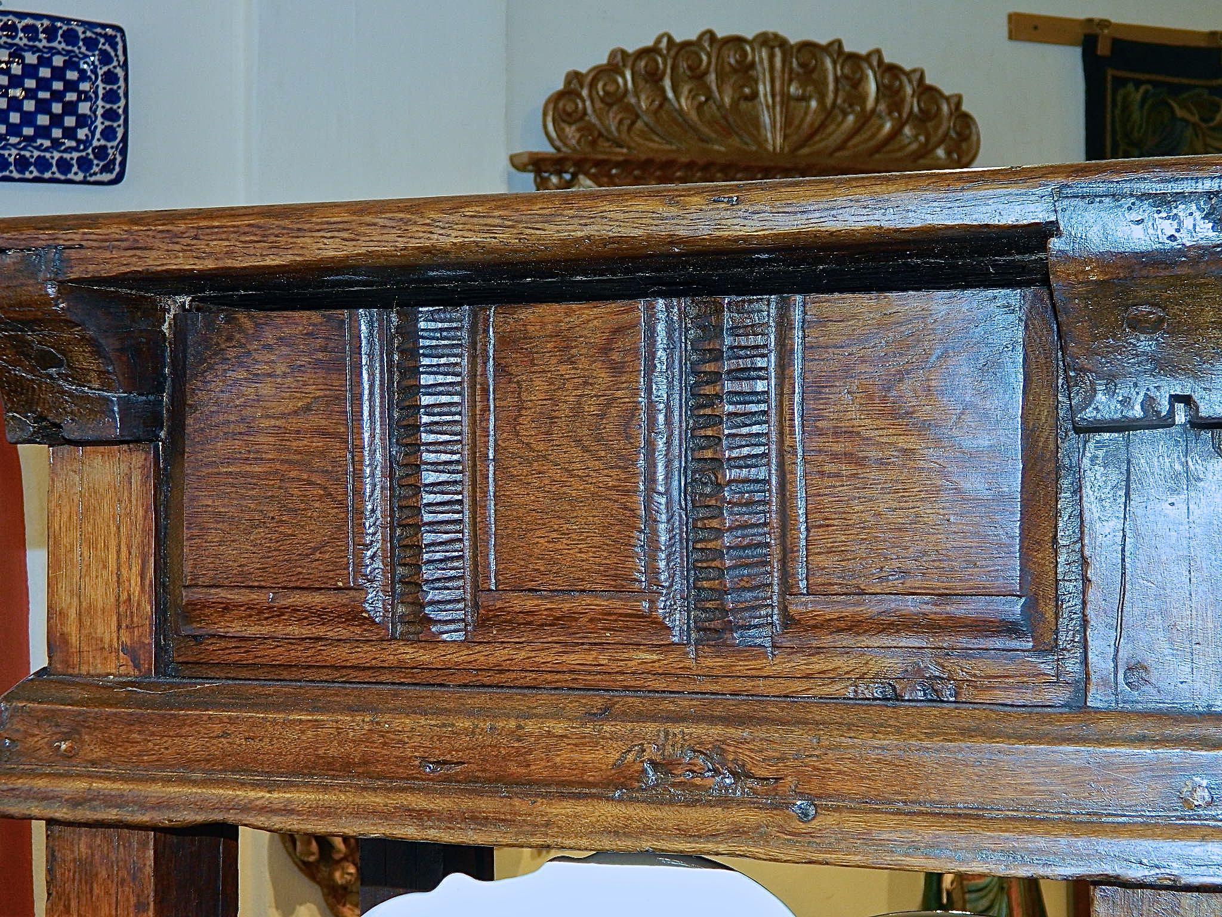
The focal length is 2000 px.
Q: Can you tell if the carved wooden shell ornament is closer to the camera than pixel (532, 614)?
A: no
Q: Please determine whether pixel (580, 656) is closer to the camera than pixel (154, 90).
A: yes
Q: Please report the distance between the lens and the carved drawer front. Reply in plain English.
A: Its depth is about 1.09 m.
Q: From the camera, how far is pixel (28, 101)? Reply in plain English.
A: Somewhere near 1.73 m.
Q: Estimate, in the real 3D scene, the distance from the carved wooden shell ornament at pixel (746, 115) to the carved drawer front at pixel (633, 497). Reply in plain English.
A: That's roughly 1.17 m.
